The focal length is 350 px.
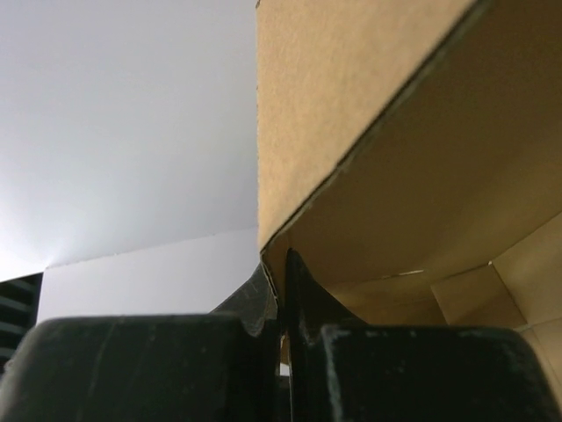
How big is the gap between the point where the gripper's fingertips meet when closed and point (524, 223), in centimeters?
18.6

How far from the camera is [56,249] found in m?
0.934

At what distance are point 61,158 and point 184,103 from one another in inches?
10.78

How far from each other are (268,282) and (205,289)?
90.3 cm

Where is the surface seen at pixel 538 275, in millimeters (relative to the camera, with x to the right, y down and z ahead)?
(183, 43, 249)

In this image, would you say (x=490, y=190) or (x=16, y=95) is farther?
(x=16, y=95)

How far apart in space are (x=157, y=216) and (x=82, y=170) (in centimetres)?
23.4

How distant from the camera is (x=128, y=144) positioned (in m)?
0.662

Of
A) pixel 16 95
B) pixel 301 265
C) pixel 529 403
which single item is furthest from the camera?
pixel 16 95

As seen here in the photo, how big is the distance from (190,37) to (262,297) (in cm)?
52.3

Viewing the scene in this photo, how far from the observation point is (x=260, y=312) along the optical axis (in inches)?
3.20

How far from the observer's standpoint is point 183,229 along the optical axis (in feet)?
3.202

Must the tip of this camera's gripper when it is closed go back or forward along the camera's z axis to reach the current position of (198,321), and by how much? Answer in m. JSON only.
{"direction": "back", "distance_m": 0.115}

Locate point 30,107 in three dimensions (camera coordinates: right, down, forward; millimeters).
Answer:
(-416, -175, 551)

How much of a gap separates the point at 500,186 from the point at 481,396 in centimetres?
19.1

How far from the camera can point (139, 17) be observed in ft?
1.537

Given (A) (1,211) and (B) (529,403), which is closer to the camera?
(B) (529,403)

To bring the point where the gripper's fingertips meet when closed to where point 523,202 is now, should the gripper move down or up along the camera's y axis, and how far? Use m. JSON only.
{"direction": "up", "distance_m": 0.026}

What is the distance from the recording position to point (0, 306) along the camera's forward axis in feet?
6.766

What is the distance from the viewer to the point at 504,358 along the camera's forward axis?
31 mm

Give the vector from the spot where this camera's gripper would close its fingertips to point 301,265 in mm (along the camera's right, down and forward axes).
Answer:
(6, -1, -28)

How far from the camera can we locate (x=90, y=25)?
464mm

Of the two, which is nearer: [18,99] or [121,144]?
[18,99]

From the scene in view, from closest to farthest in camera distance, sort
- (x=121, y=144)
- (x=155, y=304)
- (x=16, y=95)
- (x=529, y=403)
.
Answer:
(x=529, y=403) < (x=16, y=95) < (x=121, y=144) < (x=155, y=304)

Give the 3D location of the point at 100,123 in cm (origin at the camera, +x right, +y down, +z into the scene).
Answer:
(-33.3, -16.5, 60.7)

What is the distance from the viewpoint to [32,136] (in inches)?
23.60

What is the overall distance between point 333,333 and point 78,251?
110.7 centimetres
